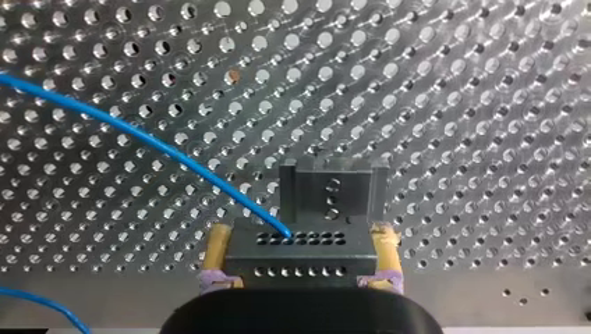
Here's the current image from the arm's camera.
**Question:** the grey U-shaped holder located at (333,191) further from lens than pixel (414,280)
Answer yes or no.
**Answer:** No

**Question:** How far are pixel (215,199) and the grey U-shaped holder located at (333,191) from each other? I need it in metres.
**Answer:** ~0.155 m

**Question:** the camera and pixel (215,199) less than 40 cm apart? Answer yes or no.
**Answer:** Yes

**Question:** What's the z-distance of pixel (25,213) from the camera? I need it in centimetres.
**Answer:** ~32.0 cm

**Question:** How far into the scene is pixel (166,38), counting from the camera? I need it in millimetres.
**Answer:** ~255 mm

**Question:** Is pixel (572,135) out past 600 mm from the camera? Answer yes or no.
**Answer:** No

